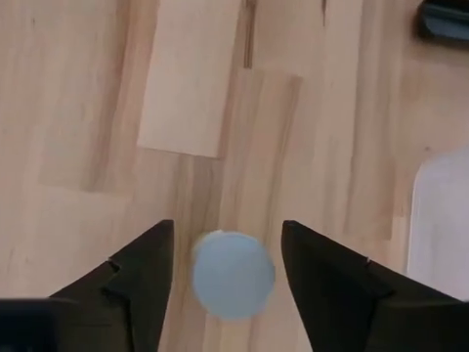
What width must the gripper clear to close on the white-capped bottle (m)?

0.026m.

What distance separates the white-capped bottle from the camera (m)?

0.098m.

